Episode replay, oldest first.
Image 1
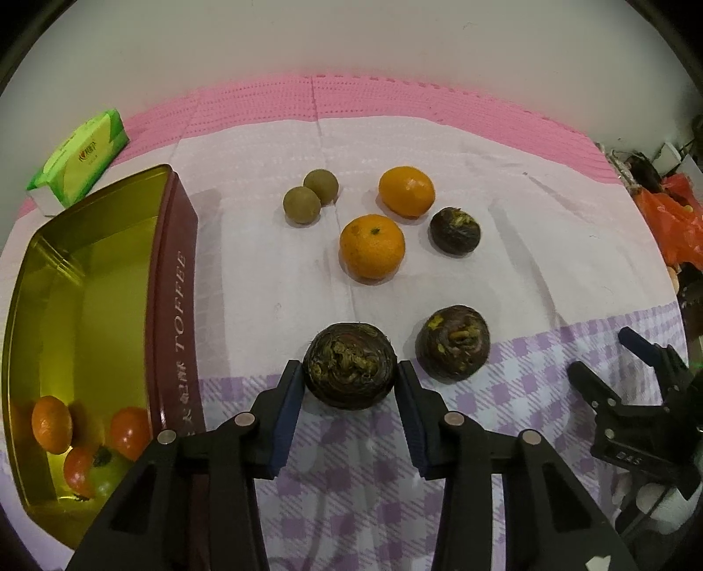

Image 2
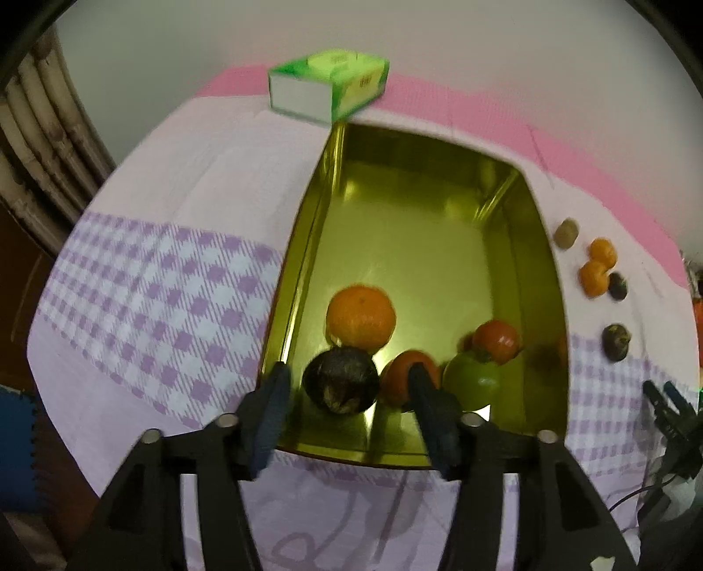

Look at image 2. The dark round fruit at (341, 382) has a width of 40 mm.
